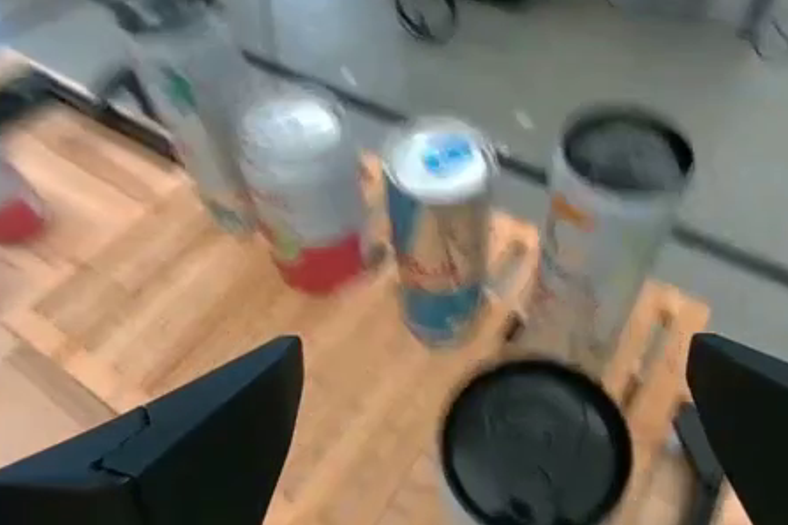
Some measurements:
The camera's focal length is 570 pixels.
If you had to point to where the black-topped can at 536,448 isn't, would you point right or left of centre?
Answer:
left
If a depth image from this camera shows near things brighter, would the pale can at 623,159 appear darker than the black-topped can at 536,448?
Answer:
yes
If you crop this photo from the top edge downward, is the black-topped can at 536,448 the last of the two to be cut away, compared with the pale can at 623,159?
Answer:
yes
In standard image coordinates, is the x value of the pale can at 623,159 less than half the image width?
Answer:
no
